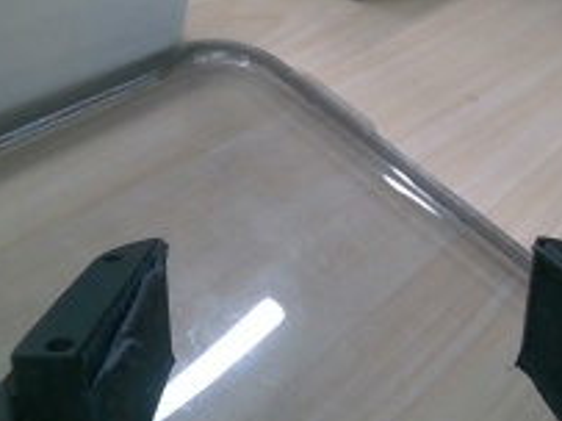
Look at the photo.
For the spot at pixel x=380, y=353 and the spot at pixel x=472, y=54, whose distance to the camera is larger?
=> the spot at pixel x=472, y=54
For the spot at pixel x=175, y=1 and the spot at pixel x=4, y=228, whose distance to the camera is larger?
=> the spot at pixel x=175, y=1
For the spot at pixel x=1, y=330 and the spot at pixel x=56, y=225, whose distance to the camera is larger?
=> the spot at pixel x=56, y=225
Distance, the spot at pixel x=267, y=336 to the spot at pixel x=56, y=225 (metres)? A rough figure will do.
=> 0.07 metres
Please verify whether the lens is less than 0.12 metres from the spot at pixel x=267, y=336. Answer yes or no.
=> no
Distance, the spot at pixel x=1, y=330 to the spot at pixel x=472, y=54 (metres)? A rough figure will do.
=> 0.24 metres
